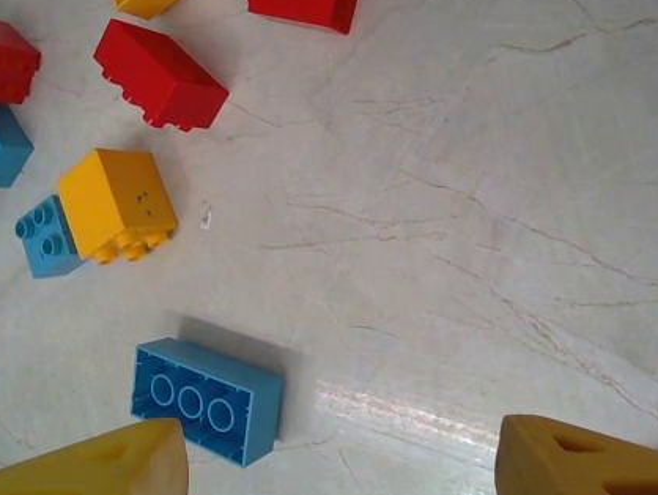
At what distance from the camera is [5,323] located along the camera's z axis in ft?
1.165

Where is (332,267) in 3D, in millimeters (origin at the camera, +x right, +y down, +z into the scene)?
(2, 7, 241)

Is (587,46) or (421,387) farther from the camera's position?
(421,387)

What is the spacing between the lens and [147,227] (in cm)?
26.5

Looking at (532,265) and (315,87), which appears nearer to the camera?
(532,265)

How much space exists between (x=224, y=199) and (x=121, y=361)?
0.339 ft

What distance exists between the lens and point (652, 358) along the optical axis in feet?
0.611

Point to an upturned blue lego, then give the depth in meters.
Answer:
(208, 399), 0.252 meters

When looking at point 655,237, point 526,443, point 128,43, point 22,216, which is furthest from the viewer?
point 22,216

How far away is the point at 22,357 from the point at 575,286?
296 mm

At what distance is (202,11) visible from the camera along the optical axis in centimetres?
26.6

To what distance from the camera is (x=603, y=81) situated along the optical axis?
7.36 inches

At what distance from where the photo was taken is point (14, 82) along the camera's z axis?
1.058 feet

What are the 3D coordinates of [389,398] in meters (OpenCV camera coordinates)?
(0.023, 0.056, 0.232)

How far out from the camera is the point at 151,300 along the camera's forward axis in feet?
0.960

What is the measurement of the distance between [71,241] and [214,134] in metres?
0.091

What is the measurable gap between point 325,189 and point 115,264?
125 mm

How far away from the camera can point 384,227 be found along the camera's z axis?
22.8 cm
